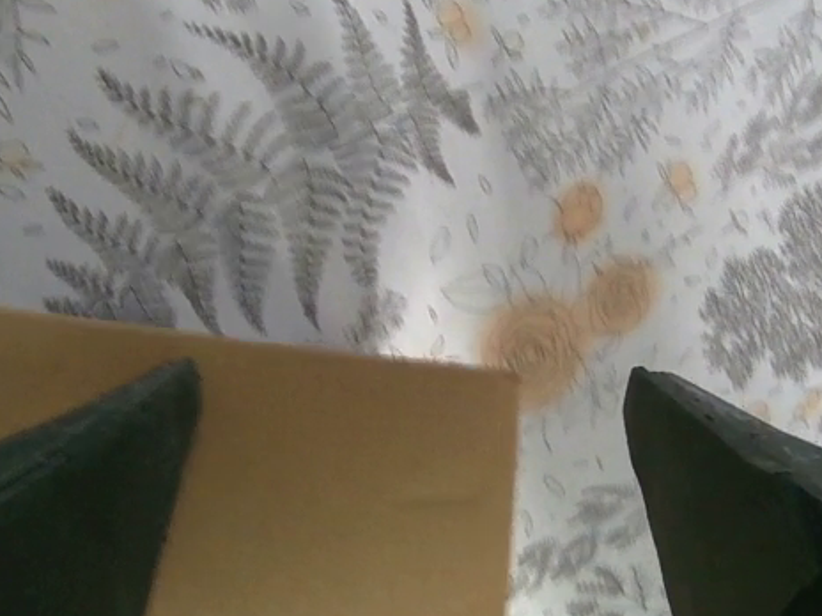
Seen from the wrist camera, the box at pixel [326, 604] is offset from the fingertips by 2 cm left.
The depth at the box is 16 cm.
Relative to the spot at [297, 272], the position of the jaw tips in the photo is lower.
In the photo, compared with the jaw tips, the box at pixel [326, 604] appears lower.
